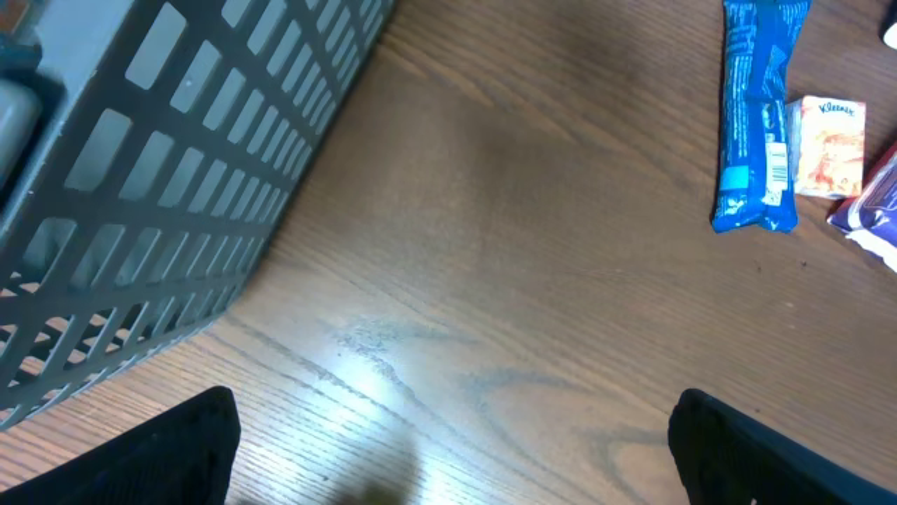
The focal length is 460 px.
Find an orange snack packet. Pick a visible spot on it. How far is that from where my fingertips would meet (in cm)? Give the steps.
Where the fingertips would meet: at (446, 415), depth ≈ 9.5 cm
Orange snack packet: at (827, 119), depth ≈ 35.1 cm
Forward = object depth − fingertip depth = 35.1 − 9.5 = 25.6 cm
Right of the fingertips ≈ 29.5 cm
Down from the fingertips ≈ -13.8 cm
Straight-line distance = √(forward² + right² + down²) = √(25.6² + 29.5² + (-13.8)²) = 41.4 cm
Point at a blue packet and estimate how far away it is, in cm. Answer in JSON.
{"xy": [764, 21], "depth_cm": 35.8}
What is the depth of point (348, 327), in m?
0.361
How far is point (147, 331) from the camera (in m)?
0.232
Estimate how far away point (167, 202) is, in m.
0.184
